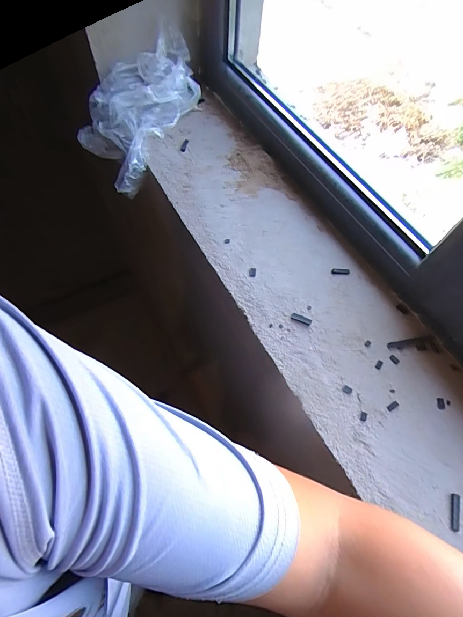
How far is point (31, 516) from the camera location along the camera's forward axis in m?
0.126

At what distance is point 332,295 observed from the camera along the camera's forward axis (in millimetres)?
521

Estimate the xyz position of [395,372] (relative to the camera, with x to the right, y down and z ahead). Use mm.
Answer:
(232, 91, 469)

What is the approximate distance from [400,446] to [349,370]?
11.1cm

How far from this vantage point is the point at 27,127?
0.716 m

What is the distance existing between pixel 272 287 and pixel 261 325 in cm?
6.9

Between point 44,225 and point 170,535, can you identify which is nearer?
point 170,535

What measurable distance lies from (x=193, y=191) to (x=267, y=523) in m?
0.544

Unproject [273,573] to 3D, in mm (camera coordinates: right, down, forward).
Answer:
(24, 148, 185)

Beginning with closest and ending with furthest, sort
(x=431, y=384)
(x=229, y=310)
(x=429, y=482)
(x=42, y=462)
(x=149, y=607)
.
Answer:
(x=42, y=462) → (x=429, y=482) → (x=431, y=384) → (x=229, y=310) → (x=149, y=607)

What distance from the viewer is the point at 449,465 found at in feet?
1.359

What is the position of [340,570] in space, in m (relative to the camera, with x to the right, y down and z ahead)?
(0.069, 0.165, 0.208)

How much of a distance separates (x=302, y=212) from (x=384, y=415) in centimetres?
35.9

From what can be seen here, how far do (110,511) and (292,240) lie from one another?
49.7 centimetres

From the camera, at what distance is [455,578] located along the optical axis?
0.667 feet

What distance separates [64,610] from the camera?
161 mm

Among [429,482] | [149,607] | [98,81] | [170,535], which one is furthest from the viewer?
[149,607]

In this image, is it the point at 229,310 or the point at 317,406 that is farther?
the point at 229,310

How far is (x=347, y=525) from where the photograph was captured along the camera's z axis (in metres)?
0.221

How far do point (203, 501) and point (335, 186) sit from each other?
1.721ft

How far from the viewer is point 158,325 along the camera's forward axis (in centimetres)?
95.3

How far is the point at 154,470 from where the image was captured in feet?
0.544

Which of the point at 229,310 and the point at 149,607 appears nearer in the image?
the point at 229,310
